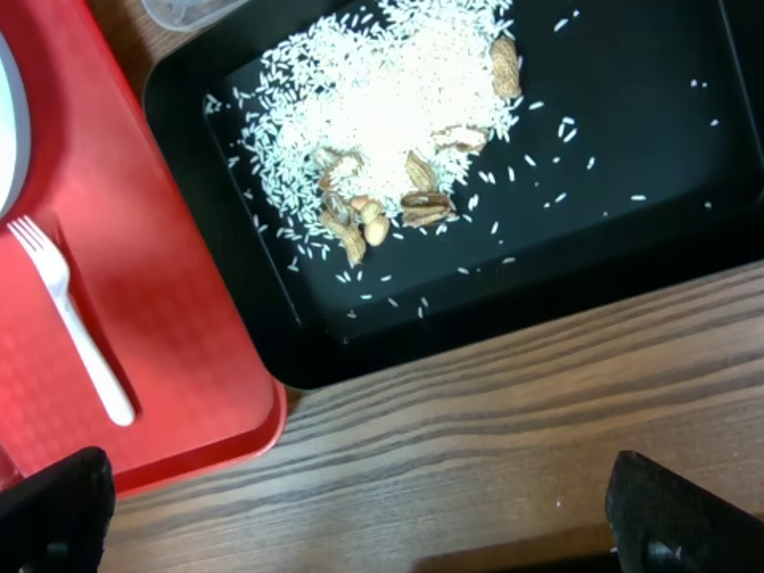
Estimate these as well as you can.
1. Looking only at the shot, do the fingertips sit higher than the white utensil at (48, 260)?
No.
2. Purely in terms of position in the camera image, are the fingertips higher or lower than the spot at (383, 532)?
Higher.
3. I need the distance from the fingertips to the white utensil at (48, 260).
33.1 cm.
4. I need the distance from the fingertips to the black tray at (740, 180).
23.6 cm.
